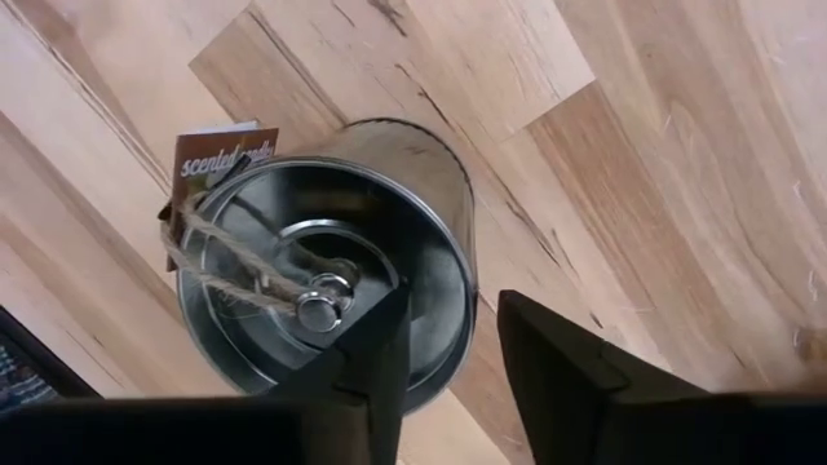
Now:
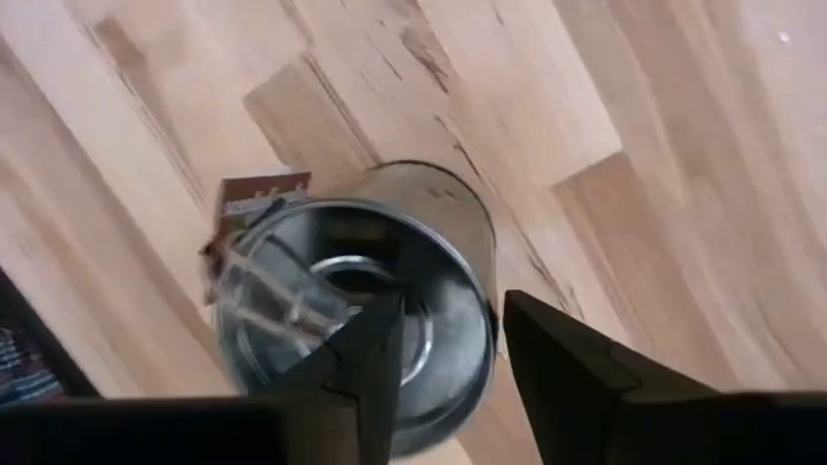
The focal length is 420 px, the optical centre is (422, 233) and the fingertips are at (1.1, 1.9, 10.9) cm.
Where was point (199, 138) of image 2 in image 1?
[144, 112]
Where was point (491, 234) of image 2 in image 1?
[467, 185]
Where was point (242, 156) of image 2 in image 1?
[195, 126]
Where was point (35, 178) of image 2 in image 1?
out of view
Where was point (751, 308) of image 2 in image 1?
[737, 238]
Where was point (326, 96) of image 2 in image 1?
[276, 51]
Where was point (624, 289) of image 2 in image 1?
[609, 230]
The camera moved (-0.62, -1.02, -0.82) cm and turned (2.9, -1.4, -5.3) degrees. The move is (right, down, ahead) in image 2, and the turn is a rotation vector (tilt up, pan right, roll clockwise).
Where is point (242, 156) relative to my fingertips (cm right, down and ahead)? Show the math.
Same point in image 1: (195, 126)
Lens distortion: small
Without the rotation = (195, 126) rotated by (-2.9, 1.4, 5.3) degrees = (220, 130)
Shift in y = 130 - 156 = -26 px
Pixels from centre = 130 - 233 = -103 px
Depth = (focal length · move down - pixels from centre · move ahead) / shift = (420 · (-1.02) - (-103) · (-0.82)) / (-26) = (-428.4 - 84.46) / (-26) = -512.86 / (-26) = 19.7 cm
Right of the camera = (x - centre x) · depth / focal length = (242 - 422) · 19.7 / 420 = -8.4 cm
Down from the camera = (y - centre y) · depth / focal length = (156 - 233) · 19.7 / 420 = -3.6 cm
Offset = (right, down, depth) - fingertips = (-8.4, -3.6, 19.7) - (1.1, 1.9, 10.9) = (-9.5, -5.5, 8.8) cm
Would the fingertips close on that exact spot? no
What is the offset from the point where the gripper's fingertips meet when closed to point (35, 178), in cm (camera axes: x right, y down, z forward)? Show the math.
Same point in image 1: out of view, so can't triangulate
Depth ≈ 22.1 cm
Right of the camera ≈ -20.6 cm
Down from the camera ≈ -2.9 cm
Offset = (right, down, depth) - fingertips = (-20.6, -2.9, 22.1) - (1.1, 1.9, 10.9) = (-21.7, -4.8, 11.2) cm
Would the fingertips close on that exact spot? no
